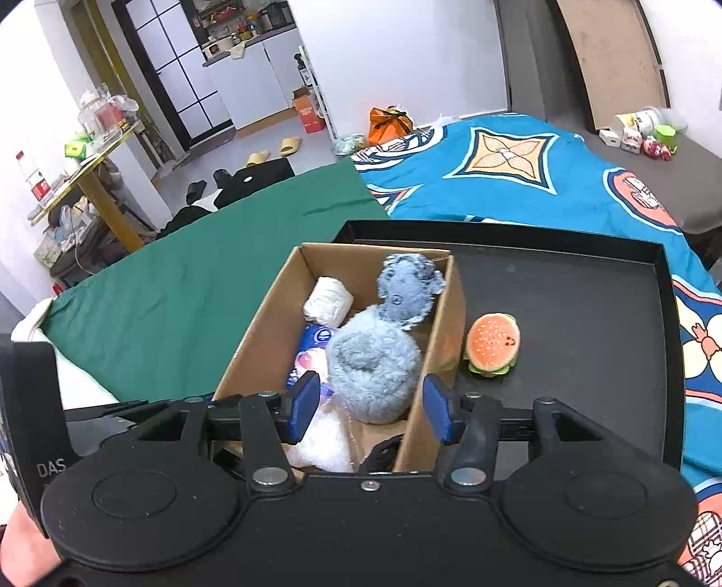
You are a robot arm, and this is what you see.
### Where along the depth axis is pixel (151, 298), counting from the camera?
It's about 56.0 cm away.

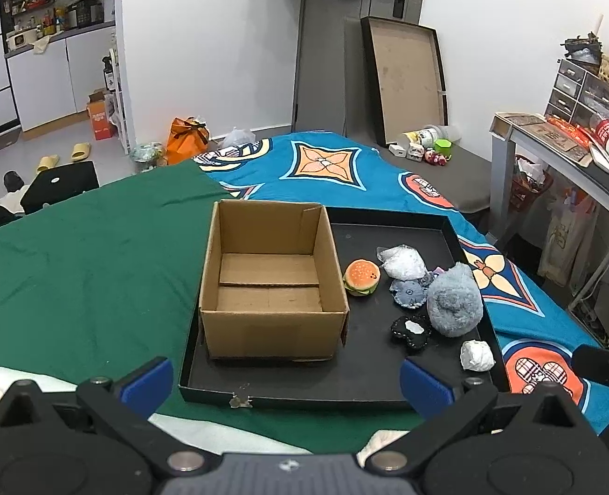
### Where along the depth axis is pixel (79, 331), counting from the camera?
It's about 40.9 cm away.

